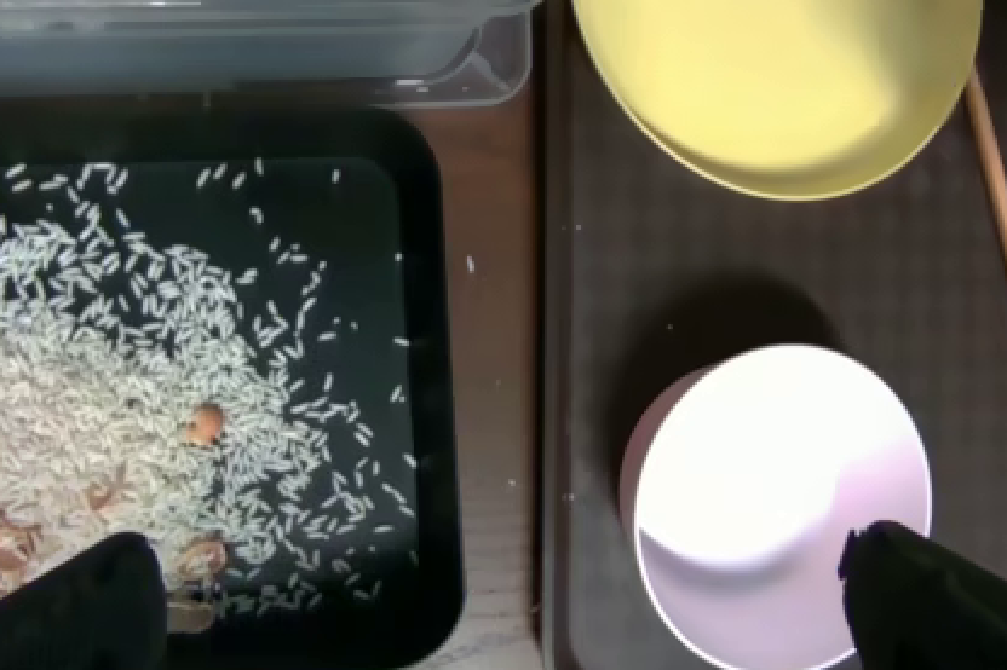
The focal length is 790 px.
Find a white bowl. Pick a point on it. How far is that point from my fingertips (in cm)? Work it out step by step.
Where the fingertips would meet: pixel (489, 570), depth ≈ 9.5 cm
White bowl: pixel (773, 451), depth ≈ 32.4 cm
Forward = object depth − fingertip depth = 32.4 − 9.5 = 22.9 cm
Right of the fingertips ≈ 11.5 cm
Down from the fingertips ≈ 3.2 cm
Straight-line distance = √(forward² + right² + down²) = √(22.9² + 11.5² + 3.2²) = 25.8 cm
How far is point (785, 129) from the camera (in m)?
0.33
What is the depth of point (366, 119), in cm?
28.9
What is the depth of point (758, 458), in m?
0.32
